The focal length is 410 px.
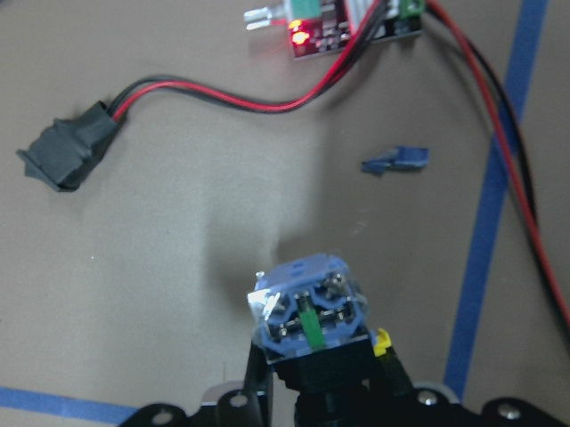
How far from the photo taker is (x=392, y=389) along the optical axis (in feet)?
0.400

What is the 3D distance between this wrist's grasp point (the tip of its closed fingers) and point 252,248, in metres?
0.053

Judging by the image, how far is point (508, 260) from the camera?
172mm

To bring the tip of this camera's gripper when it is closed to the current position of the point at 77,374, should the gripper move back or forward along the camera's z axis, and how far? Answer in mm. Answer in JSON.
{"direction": "forward", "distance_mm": 22}

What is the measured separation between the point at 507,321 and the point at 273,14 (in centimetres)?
15.7

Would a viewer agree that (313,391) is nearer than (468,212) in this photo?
Yes

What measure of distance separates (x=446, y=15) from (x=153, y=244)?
0.148 m

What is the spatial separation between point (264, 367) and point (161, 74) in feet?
0.388

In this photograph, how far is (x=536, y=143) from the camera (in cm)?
16.5

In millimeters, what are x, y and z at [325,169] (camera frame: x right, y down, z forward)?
(15, -18, 168)

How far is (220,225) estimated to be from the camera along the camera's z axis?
17.2cm

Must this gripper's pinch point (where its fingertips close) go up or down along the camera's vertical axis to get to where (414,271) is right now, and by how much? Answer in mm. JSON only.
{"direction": "up", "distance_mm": 34}

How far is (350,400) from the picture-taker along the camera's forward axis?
12.9cm

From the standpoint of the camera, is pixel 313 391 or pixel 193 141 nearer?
pixel 313 391

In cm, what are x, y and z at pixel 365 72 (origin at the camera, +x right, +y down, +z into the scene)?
(3.0, -5.5, 16.3)

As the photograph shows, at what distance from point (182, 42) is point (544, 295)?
0.182m

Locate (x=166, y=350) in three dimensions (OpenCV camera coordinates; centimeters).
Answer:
(-5.3, 6.1, 18.0)

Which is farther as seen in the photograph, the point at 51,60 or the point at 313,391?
the point at 51,60

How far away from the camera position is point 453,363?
17.9 cm

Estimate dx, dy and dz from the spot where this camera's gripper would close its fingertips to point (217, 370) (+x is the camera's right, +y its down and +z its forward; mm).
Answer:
(-43, 11, 21)

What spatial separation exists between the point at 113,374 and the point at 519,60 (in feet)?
0.704

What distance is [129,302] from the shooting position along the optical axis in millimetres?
177

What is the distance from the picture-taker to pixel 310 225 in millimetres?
172

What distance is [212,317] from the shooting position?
17.8 cm
